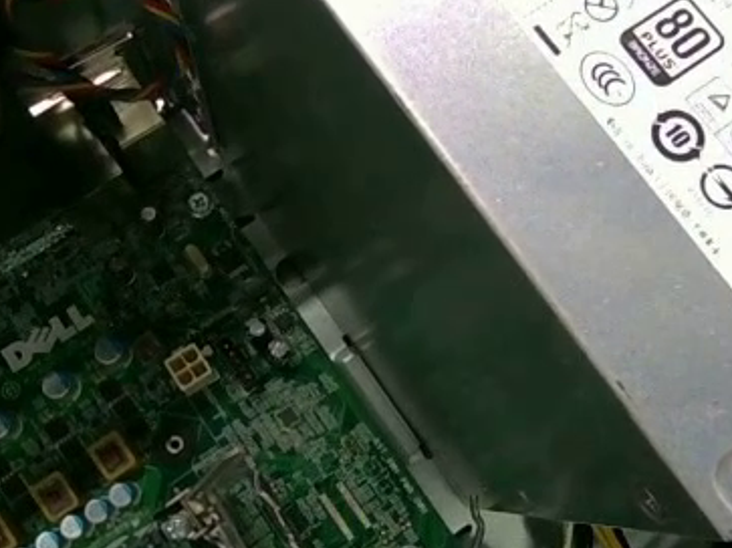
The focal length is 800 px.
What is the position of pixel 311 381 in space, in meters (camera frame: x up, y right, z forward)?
(-0.031, -0.016, 0.228)

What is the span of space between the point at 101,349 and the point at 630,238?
6.49 inches

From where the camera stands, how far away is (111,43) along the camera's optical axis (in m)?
0.209

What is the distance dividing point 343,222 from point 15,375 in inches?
4.73

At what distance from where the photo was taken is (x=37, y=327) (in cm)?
22.7

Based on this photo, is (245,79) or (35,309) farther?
(35,309)

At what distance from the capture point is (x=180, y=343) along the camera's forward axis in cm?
22.8

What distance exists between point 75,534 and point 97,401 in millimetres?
37

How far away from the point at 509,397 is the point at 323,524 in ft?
0.356

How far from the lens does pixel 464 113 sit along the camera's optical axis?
9.8 centimetres

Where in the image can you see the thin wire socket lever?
(472, 544)

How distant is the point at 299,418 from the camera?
225 millimetres

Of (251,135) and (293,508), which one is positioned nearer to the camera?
(251,135)

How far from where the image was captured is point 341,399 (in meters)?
0.227

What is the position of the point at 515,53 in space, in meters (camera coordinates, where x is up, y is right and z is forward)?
(0.027, 0.018, 0.100)

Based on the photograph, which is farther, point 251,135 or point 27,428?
point 27,428

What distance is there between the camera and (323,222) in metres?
0.177

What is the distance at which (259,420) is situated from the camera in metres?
0.224
